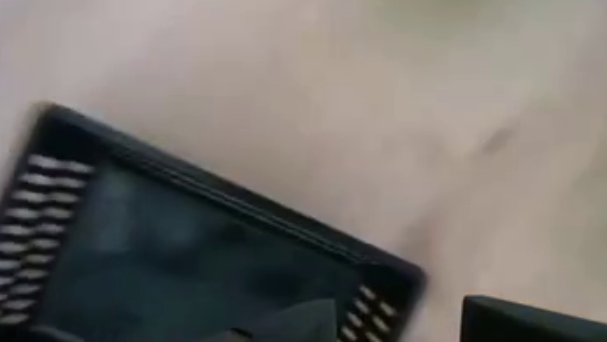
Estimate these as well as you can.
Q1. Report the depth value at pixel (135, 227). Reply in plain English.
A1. Estimated at 25.7 cm.

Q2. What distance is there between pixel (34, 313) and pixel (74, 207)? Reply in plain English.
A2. Approximately 5.0 cm.

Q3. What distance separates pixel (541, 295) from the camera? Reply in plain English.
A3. The camera is 27.9 cm from pixel (541, 295).

